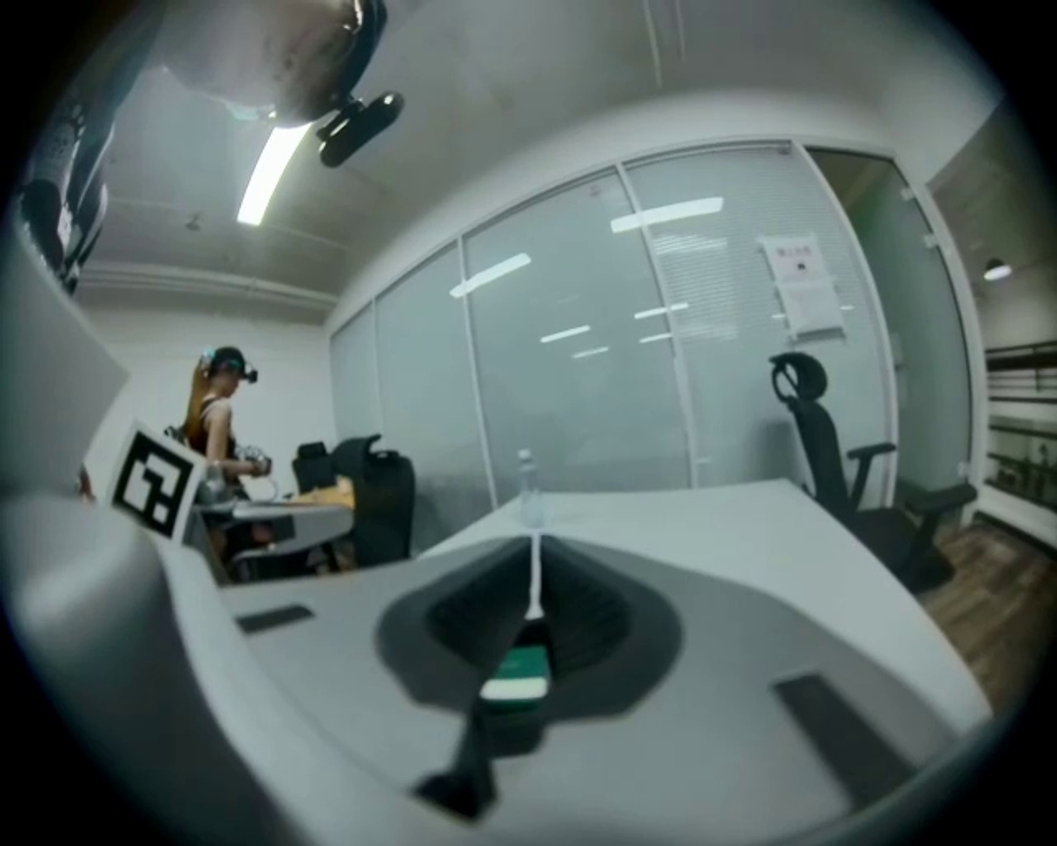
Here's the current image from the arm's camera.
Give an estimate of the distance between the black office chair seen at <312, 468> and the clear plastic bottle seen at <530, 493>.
2835 mm
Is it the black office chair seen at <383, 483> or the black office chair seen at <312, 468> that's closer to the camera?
the black office chair seen at <383, 483>
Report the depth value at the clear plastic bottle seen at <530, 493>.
698 mm
